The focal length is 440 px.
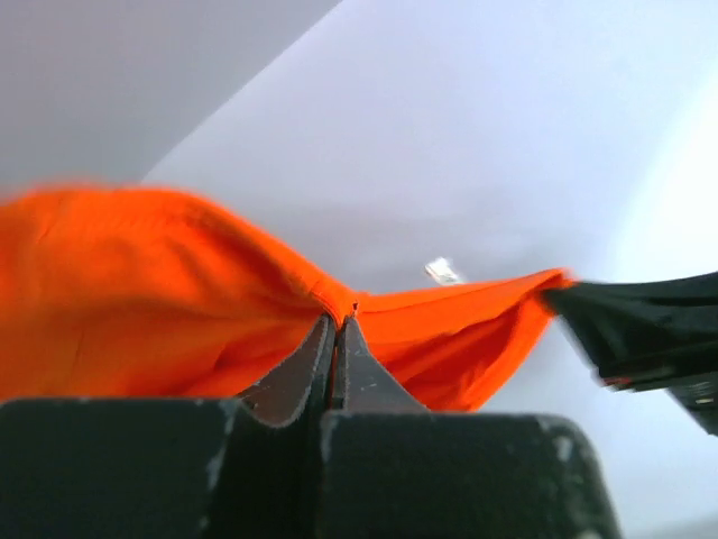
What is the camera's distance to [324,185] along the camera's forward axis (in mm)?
640

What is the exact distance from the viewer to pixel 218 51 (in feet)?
1.577

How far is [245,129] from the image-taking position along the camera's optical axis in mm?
642

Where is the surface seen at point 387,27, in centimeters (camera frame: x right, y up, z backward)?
(3.8, 31.0, -55.2)

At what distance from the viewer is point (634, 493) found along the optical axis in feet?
2.245

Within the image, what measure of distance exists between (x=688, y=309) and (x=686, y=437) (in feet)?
1.569

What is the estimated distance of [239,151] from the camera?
655mm

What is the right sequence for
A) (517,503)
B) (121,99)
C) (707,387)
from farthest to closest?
(121,99), (707,387), (517,503)

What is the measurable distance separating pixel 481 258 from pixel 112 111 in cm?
48.6

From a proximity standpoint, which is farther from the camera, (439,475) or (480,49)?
(480,49)

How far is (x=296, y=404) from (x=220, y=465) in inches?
1.61

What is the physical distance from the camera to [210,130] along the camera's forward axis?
0.655 metres

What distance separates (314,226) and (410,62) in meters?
0.261

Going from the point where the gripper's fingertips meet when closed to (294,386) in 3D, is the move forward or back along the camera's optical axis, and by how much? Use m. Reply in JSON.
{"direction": "back", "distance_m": 0.064}

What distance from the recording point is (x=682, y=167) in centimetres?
52.1

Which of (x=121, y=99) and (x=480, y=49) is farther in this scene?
(x=480, y=49)

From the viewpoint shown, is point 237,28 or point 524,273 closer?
point 237,28

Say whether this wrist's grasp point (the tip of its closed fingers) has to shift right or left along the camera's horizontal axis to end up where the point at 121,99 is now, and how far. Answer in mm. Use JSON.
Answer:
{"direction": "left", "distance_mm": 239}

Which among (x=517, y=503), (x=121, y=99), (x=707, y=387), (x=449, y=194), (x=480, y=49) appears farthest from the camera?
(x=449, y=194)

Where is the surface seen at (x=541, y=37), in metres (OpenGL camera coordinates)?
(0.217, 0.277, -0.513)

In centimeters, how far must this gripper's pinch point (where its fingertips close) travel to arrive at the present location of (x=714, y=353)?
27.4

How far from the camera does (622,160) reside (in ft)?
1.751

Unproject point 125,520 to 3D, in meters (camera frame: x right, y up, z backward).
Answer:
(-0.015, -0.016, -0.029)

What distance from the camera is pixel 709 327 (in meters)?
0.280

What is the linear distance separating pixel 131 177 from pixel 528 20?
576mm

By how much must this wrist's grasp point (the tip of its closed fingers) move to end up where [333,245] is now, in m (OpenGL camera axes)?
(-0.030, 0.059, -0.518)

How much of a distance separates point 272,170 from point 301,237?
0.109 meters
